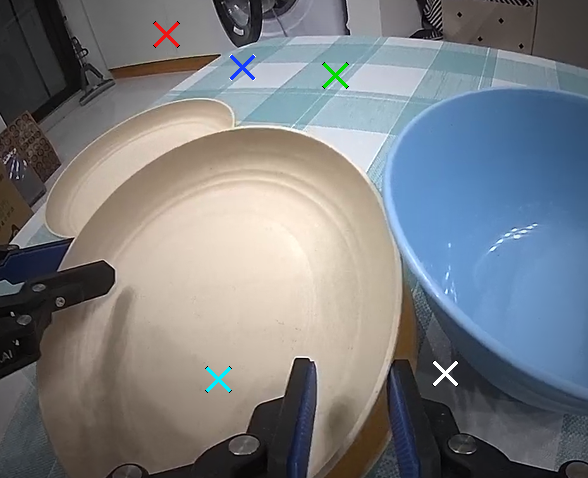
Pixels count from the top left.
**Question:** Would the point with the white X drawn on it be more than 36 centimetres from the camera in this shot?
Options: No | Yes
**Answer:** No

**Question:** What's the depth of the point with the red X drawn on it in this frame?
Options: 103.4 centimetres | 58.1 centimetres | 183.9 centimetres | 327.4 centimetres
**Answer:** 183.9 centimetres

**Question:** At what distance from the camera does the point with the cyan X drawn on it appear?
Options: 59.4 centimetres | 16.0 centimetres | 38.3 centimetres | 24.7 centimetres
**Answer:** 16.0 centimetres

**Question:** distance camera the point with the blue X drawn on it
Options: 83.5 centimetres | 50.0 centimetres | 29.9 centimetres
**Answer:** 50.0 centimetres

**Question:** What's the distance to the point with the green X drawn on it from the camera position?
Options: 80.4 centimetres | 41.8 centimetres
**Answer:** 41.8 centimetres

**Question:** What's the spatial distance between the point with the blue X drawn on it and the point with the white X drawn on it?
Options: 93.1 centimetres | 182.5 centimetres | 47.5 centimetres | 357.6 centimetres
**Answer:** 47.5 centimetres

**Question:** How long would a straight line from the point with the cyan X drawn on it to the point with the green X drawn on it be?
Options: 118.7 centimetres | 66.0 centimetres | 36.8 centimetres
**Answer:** 36.8 centimetres

